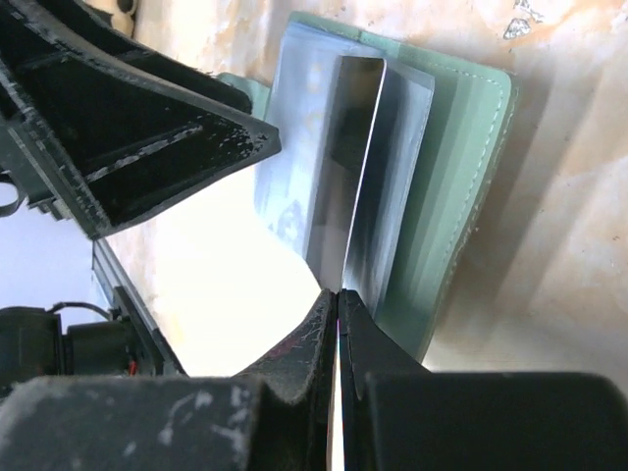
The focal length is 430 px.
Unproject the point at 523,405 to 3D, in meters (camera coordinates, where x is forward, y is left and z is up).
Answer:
(0.031, -0.016, -0.013)

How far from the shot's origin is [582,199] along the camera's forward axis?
106mm

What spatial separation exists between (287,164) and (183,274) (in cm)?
21.6

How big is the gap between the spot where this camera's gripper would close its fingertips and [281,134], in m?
0.090

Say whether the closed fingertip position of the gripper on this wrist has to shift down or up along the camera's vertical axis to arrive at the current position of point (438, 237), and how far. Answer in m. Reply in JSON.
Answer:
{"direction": "up", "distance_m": 0.021}

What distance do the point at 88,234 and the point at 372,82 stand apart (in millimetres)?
119

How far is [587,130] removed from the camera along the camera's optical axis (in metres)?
0.104

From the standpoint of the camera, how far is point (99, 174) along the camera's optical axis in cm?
16.3

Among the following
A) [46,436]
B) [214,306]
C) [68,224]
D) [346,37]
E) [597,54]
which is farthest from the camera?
[68,224]

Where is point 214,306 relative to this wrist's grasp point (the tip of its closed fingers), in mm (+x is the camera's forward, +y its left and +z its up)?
(172, 82, -31)

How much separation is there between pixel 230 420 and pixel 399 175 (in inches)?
4.03

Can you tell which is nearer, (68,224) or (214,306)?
(214,306)

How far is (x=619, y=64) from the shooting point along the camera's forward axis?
9.7 cm

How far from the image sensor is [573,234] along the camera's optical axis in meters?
0.108

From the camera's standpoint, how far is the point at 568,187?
108 millimetres

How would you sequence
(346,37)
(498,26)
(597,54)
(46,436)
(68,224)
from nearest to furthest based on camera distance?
(46,436) < (597,54) < (498,26) < (346,37) < (68,224)

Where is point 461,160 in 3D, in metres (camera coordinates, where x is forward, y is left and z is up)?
(0.114, -0.041, 0.021)

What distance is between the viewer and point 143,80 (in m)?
0.158

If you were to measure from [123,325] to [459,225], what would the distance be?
0.464 metres

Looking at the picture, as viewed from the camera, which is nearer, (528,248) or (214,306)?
(528,248)

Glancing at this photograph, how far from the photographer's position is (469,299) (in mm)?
136

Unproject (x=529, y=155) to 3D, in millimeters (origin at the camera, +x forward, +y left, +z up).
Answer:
(117, -62, 23)

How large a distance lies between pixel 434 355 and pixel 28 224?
0.722 meters

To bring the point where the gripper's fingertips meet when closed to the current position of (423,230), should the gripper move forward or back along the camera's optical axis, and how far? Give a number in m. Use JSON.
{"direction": "back", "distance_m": 0.021}

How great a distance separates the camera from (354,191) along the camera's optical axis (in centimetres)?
14.4

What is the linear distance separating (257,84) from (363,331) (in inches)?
7.52

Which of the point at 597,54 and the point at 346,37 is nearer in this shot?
the point at 597,54
